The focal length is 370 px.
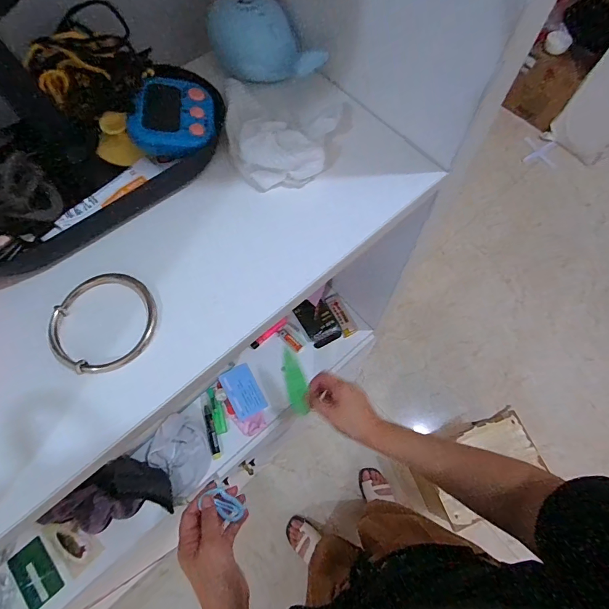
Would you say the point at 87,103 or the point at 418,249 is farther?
the point at 418,249

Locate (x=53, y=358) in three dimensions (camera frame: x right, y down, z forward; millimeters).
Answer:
(-163, 35, 243)

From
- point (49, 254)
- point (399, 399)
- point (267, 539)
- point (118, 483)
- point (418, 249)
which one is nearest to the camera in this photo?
point (49, 254)

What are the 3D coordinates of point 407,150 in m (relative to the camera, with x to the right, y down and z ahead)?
(0.081, -0.122, 0.295)

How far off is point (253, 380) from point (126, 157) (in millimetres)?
451

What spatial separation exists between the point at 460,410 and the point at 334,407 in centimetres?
107.3

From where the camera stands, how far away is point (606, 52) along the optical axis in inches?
60.78

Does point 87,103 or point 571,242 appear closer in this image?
point 87,103

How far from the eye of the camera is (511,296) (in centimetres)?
159.6

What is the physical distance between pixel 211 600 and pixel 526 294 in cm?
162.7

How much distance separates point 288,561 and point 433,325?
100.0 cm

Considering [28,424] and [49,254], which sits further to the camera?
[49,254]

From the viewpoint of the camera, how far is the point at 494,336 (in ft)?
5.04

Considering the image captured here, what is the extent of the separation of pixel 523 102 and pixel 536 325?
114.6 cm

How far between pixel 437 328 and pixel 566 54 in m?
1.43

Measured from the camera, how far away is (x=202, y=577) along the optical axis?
15.40 inches

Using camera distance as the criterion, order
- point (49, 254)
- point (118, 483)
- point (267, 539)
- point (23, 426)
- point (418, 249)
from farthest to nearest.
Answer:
point (418, 249), point (267, 539), point (118, 483), point (49, 254), point (23, 426)

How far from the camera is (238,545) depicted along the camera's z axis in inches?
48.42

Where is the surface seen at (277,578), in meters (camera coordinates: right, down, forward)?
(-0.087, 0.892, 1.217)

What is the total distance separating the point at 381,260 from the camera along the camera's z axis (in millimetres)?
1590

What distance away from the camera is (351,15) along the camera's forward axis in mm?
280

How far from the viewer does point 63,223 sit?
254 millimetres

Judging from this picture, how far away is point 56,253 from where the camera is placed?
0.27m
